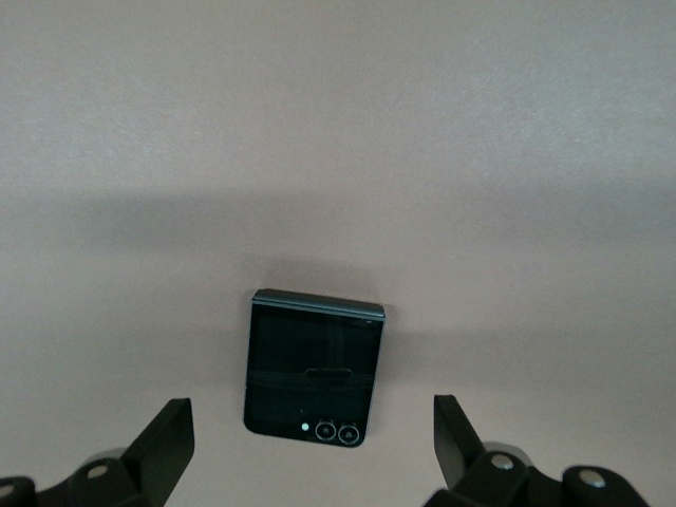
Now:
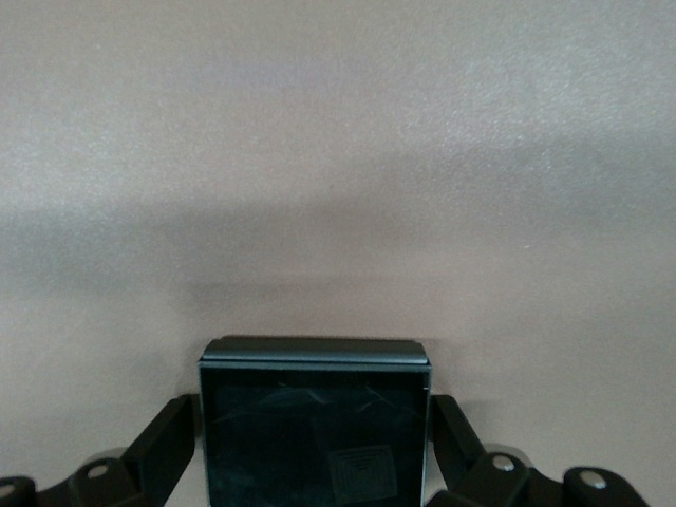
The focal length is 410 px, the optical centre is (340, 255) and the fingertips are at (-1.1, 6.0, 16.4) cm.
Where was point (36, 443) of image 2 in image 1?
[141, 342]
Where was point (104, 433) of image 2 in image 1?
[183, 340]
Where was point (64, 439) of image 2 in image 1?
[158, 341]
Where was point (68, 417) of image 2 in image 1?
[163, 328]
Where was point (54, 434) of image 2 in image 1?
[153, 337]
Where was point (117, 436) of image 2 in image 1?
[191, 342]
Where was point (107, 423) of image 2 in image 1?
[186, 334]
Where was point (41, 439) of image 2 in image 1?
[145, 340]
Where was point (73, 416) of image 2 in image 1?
[166, 327]
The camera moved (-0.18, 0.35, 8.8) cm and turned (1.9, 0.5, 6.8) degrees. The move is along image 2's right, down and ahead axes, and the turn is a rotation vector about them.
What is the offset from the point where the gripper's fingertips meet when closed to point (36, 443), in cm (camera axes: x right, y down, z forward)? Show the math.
Match in image 1: (141, 342)
Lens distortion: small
With the camera's turn undone = (141, 342) rotated by (-1.9, -0.5, -6.8) degrees = (148, 380)
Parallax in x = 148 - 36 = 112 px
Pixels from centre = 148 - 340 = -192 px
Depth = (focal length * move right - pixels from centre * move ahead) / parallax = (410 * (-0.18) - (-192) * 8.8) / 112 = (-73.8 - (-1689.6)) / 112 = 1615.8 / 112 = 14.4 cm
Right of the camera: about -10.8 cm
Down from the camera: about 6.7 cm
Offset = (right, down, depth) - fingertips = (-10.8, 6.7, 14.4) - (-1.1, 6.0, 16.4) = (-9.7, 0.7, -2.0) cm
Between the fingers? no
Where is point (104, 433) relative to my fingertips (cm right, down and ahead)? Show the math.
Match in image 1: (183, 340)
Lens distortion: small
With the camera's turn undone = (183, 340) rotated by (-1.9, -0.5, -6.8) degrees = (190, 373)
Parallax in x = 190 - 104 = 86 px
Pixels from centre = 190 - 340 = -150 px
Depth = (focal length * move right - pixels from centre * move ahead) / parallax = (410 * (-0.18) - (-150) * 8.8) / 86 = (-73.8 - (-1320)) / 86 = 1246.2 / 86 = 14.5 cm
Right of the camera: about -8.5 cm
Down from the camera: about 6.4 cm
Offset = (right, down, depth) - fingertips = (-8.5, 6.4, 14.5) - (-1.1, 6.0, 16.4) = (-7.4, 0.4, -1.9) cm
Between the fingers? no
